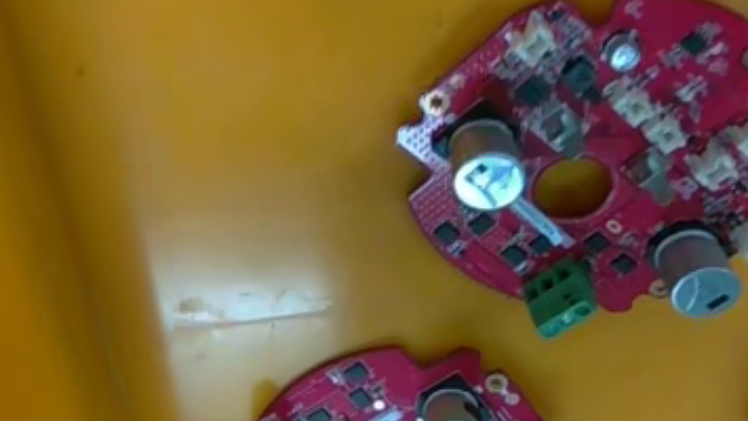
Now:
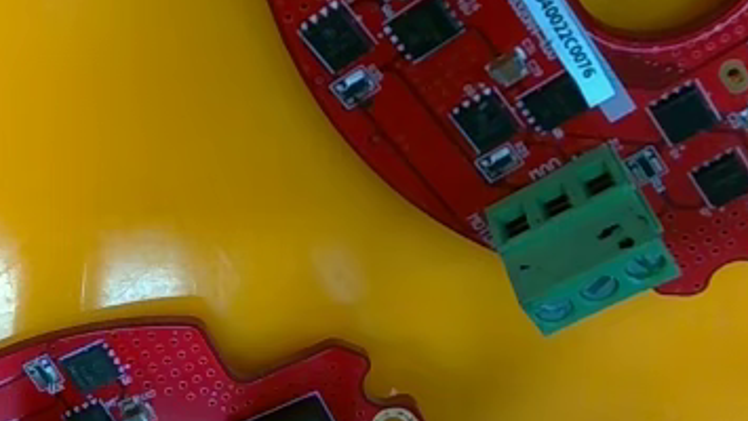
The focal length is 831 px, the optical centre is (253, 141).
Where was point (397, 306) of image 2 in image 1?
[490, 329]
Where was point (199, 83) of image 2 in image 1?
[392, 253]
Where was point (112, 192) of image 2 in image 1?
[360, 298]
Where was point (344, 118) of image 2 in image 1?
[454, 259]
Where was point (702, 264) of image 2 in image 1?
[625, 297]
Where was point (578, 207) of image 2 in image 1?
[556, 285]
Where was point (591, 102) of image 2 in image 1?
[555, 243]
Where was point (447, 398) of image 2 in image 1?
[522, 367]
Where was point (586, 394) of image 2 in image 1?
[591, 358]
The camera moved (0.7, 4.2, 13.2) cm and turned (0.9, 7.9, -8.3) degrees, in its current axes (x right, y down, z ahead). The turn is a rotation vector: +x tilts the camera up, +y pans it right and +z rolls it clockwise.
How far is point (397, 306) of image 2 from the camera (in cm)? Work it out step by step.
In image 1: (490, 329)
Lens distortion: small
Corrected for the turn = (490, 329) rotated by (-0.9, -7.9, 8.3) degrees = (342, 361)
Parallax in x = 342 − 397 = -55 px
Pixels from centre = 342 − 253 = 89 px
Depth = (focal length × move right − pixels from centre × move ahead) ÷ parallax = (831 × 0.7 − 89 × 13.2) ÷ (-55) = (581.7 − 1174.8) ÷ (-55) = -593.1 ÷ (-55) = 10.8 cm
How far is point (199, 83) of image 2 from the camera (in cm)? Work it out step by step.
In image 1: (392, 253)
Lens distortion: small
Corrected for the turn = (392, 253) rotated by (-0.9, -7.9, 8.3) degrees = (258, 275)
Parallax in y = 275 − 83 = 192 px
Pixels from centre = 275 − 141 = 134 px
Depth = (focal length × move down − pixels from centre × move ahead) ÷ parallax = (831 × 4.2 − 134 × 13.2) ÷ 192 = (3490.2 − 1768.8) ÷ 192 = 1721.4 ÷ 192 = 9.0 cm
